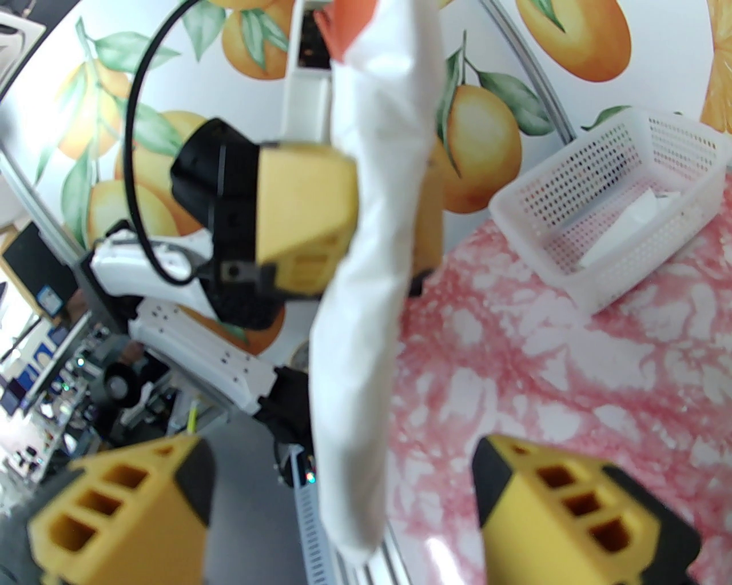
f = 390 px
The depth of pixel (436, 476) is 38.1 cm.
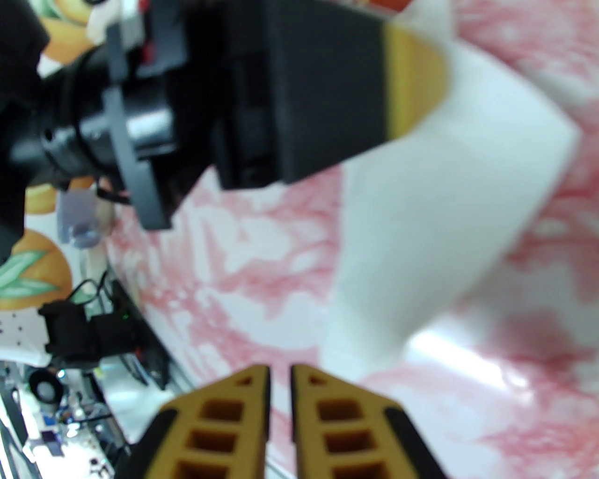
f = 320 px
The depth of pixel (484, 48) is 9.8 cm.
